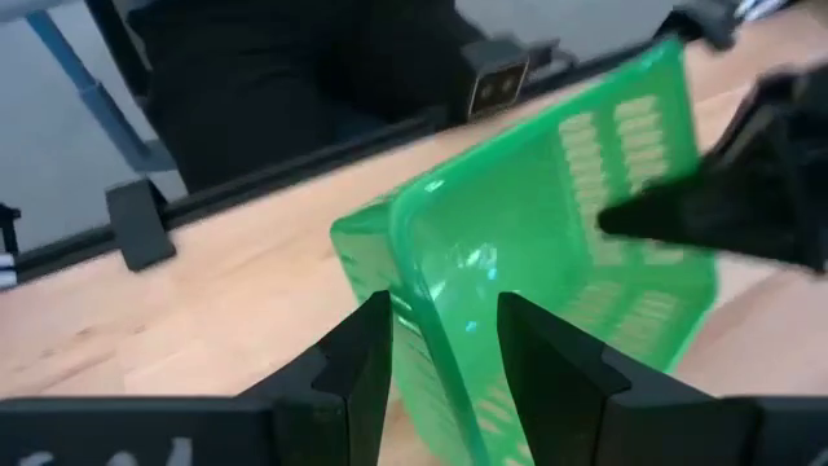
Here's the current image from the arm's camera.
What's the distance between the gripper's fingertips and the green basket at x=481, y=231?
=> 7.8 cm
